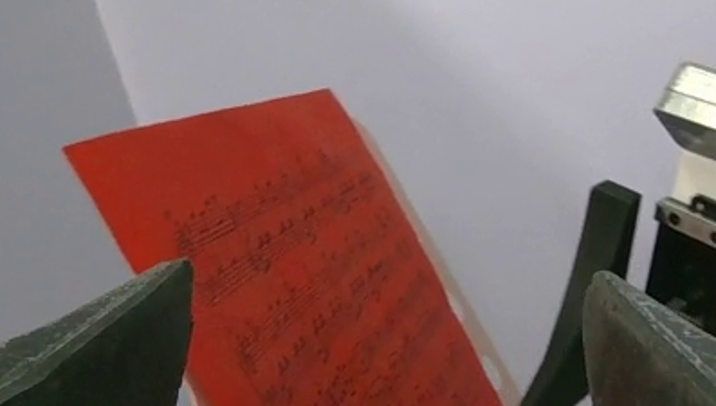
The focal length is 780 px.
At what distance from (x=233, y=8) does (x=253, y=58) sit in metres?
0.056

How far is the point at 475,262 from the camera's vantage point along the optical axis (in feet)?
2.708

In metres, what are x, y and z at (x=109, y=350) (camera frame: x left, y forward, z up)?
(0.034, 0.112, -0.021)

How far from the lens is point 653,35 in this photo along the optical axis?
2.302ft

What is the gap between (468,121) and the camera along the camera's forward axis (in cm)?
78.3

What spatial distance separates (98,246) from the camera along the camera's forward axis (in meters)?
0.813

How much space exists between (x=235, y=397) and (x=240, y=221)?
61 millimetres

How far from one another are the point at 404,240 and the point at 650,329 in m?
0.272

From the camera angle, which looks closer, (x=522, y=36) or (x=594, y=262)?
(x=594, y=262)

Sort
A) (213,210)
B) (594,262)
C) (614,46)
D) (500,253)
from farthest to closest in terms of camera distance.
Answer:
(500,253) → (614,46) → (594,262) → (213,210)

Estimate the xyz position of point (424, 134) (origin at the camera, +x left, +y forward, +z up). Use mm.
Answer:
(-71, 801, 71)

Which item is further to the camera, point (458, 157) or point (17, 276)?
point (458, 157)

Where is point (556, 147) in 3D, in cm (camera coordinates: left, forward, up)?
(-19.8, 76.1, 5.6)

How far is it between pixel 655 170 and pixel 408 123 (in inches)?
9.87

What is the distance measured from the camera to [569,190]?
769 millimetres

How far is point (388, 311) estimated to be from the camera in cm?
33.3

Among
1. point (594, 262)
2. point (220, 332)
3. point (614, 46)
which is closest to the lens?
point (220, 332)

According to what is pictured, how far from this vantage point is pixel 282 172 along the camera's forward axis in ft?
0.954

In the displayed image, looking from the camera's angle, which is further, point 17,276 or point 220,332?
point 17,276

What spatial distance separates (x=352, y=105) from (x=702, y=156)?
536 mm

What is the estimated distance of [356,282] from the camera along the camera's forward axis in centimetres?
31.6

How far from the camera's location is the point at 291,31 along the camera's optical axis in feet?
2.674

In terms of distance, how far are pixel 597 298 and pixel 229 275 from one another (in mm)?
131
